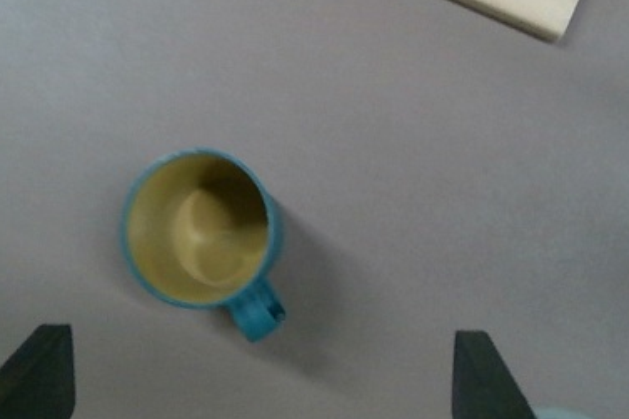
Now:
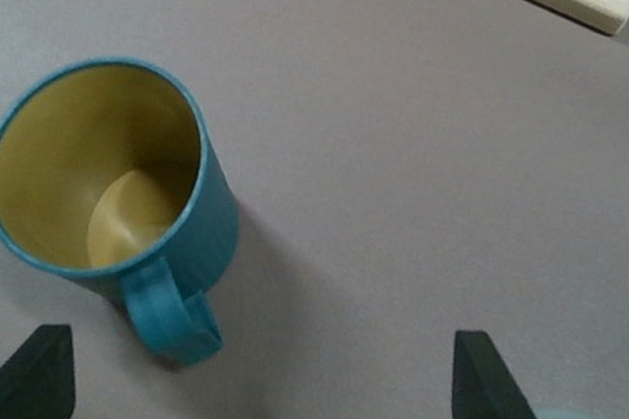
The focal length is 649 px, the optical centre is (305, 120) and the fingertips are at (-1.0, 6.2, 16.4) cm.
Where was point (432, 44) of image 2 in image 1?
[414, 60]
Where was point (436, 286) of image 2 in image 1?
[433, 252]
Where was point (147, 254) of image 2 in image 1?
[243, 289]
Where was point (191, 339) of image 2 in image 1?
[272, 326]
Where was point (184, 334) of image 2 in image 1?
[268, 326]
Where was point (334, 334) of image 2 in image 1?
[361, 294]
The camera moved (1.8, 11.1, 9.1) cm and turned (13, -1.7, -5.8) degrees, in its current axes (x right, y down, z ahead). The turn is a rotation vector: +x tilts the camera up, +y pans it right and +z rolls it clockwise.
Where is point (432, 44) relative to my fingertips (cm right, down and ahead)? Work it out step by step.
Same point in image 1: (414, 60)
Lens distortion: small
Without the rotation = (414, 60) rotated by (-13, 1.7, 5.8) degrees = (433, 220)
Shift in y = 220 − 44 = 176 px
Pixels from centre = 220 − 120 = 100 px
Depth = (focal length × move down − pixels from centre × move ahead) ÷ shift = (649 × 11.1 − 100 × 9.1) ÷ 176 = (7203.9 − 910) ÷ 176 = 6293.9 ÷ 176 = 35.8 cm
Right of the camera = (x − centre x) × depth ÷ focal length = (432 − 305) × 35.8 ÷ 649 = 7.0 cm
Down from the camera = (y − centre y) × depth ÷ focal length = (44 − 120) × 35.8 ÷ 649 = -4.2 cm
Offset = (right, down, depth) − fingertips = (7.0, -4.2, 35.8) − (-1.0, 6.2, 16.4) = (8.0, -10.4, 19.4) cm
Between the fingers? no
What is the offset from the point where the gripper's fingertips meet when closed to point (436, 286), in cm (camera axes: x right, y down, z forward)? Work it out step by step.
Same point in image 1: (433, 252)
Lens distortion: small
Without the rotation = (433, 252) rotated by (-13, 1.7, 5.8) degrees = (441, 432)
Shift in y = 432 − 286 = 146 px
Pixels from centre = 432 − 120 = 312 px
Depth = (focal length × move down − pixels from centre × move ahead) ÷ shift = (649 × 11.1 − 312 × 9.1) ÷ 146 = (7203.9 − 2839.2) ÷ 146 = 4364.7 ÷ 146 = 29.9 cm
Right of the camera = (x − centre x) × depth ÷ focal length = (436 − 305) × 29.9 ÷ 649 = 6.0 cm
Down from the camera = (y − centre y) × depth ÷ focal length = (286 − 120) × 29.9 ÷ 649 = 7.6 cm
Offset = (right, down, depth) − fingertips = (6.0, 7.6, 29.9) − (-1.0, 6.2, 16.4) = (7.0, 1.4, 13.5) cm
Between the fingers? no
